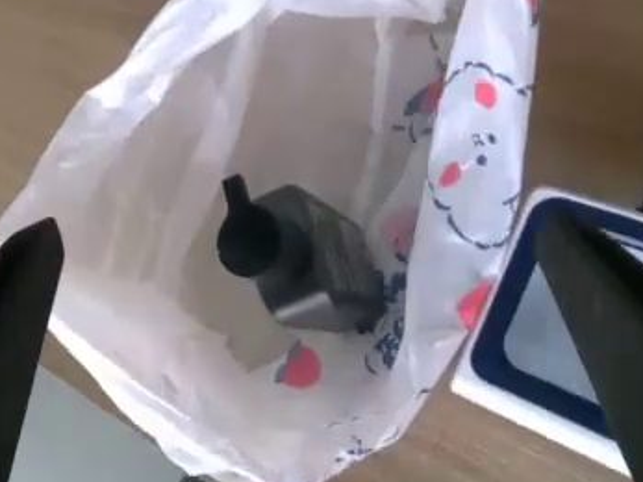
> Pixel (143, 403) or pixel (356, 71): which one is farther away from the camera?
Pixel (356, 71)
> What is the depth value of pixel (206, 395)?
32.6 centimeters
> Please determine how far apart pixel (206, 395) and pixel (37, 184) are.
15.4 centimeters
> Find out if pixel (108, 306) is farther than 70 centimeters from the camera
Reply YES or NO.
NO
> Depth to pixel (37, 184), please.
33.3 centimeters
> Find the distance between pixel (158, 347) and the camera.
33.8 centimeters
